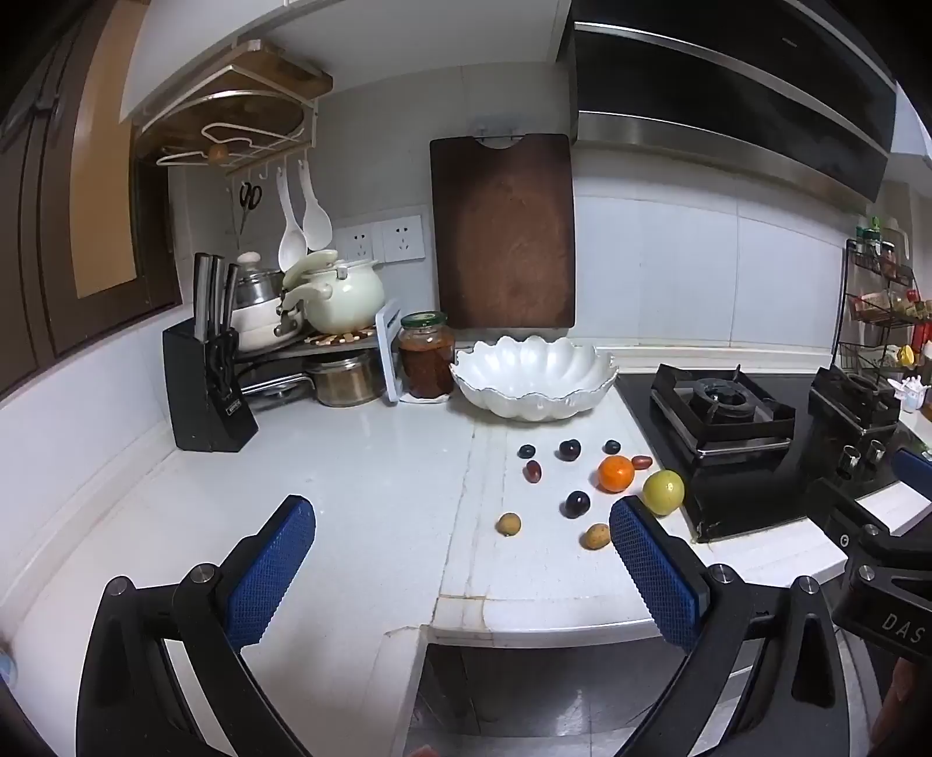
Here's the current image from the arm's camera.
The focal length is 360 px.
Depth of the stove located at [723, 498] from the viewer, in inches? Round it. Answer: 13 inches.
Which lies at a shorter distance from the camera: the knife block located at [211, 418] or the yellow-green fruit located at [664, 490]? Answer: The yellow-green fruit.
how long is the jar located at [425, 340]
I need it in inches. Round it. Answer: 6 inches.
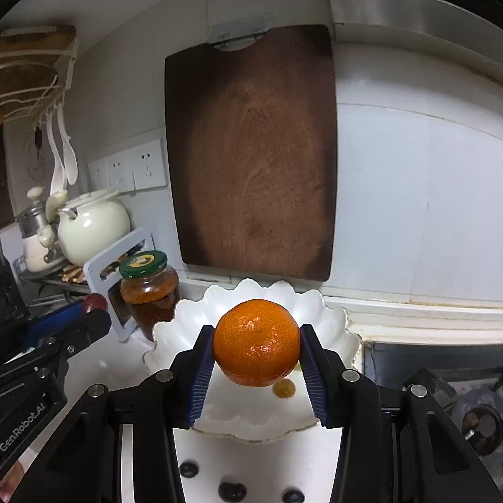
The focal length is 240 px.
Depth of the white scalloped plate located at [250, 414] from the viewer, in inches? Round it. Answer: 10 inches.
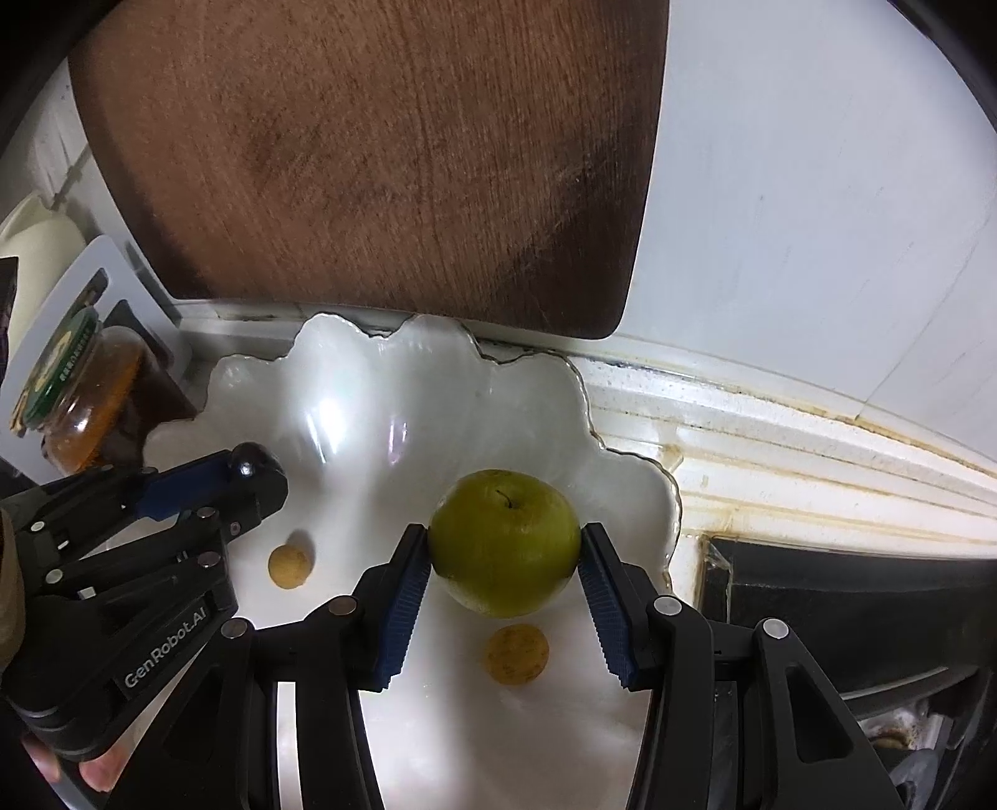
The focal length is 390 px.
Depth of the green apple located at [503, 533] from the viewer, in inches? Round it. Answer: 4 inches.
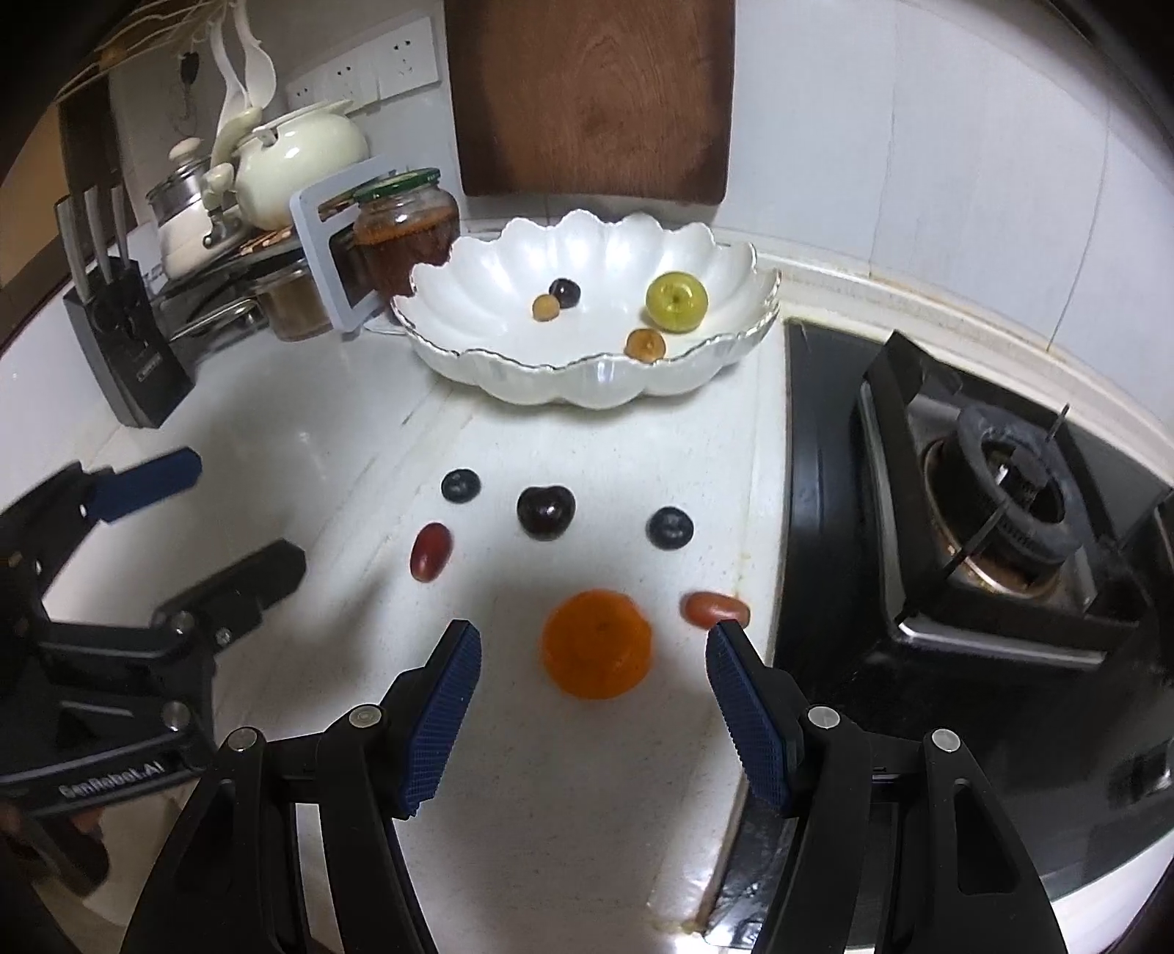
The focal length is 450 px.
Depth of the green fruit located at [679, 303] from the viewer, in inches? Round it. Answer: 12 inches.
